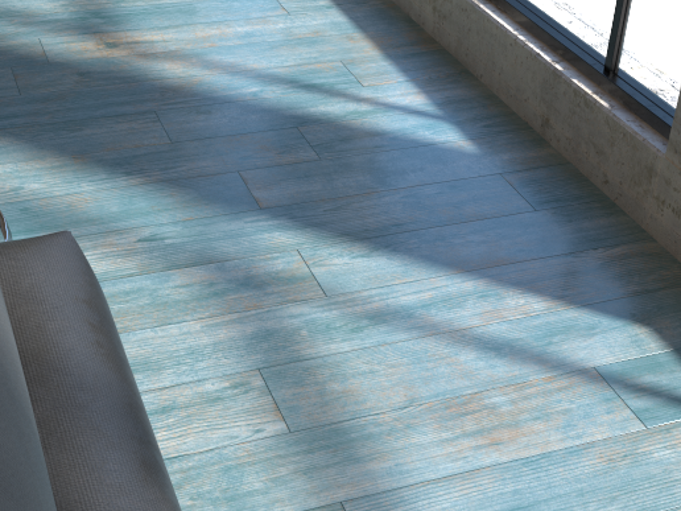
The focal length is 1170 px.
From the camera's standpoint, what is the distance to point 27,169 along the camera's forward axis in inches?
94.4

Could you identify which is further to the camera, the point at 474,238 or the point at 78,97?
the point at 78,97

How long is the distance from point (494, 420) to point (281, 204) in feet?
2.38

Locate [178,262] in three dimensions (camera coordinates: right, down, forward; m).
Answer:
(-0.30, 0.01, 2.14)

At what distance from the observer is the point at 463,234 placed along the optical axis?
2270 millimetres

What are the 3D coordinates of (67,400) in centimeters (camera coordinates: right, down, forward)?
(-28, 15, 122)

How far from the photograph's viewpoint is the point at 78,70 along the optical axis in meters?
2.81

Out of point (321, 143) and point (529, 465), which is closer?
point (529, 465)

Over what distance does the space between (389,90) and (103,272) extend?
3.25 ft

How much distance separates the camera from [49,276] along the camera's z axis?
1.41m

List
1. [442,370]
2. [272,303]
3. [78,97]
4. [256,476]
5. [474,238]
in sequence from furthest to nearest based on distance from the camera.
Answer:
[78,97] → [474,238] → [272,303] → [442,370] → [256,476]

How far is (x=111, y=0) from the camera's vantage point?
320 centimetres

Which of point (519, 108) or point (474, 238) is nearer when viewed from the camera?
point (474, 238)

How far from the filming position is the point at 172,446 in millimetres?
1726

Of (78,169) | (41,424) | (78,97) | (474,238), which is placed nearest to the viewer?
(41,424)

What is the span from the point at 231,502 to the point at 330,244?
70cm

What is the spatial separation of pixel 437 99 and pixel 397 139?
24cm

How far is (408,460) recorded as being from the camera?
1726 millimetres

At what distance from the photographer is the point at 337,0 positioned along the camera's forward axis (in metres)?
3.29

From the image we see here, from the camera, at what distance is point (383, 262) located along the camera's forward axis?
217cm

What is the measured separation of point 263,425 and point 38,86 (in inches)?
51.0

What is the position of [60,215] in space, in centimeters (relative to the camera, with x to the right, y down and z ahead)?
(-54, -8, 225)

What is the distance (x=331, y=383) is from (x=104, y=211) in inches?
26.3
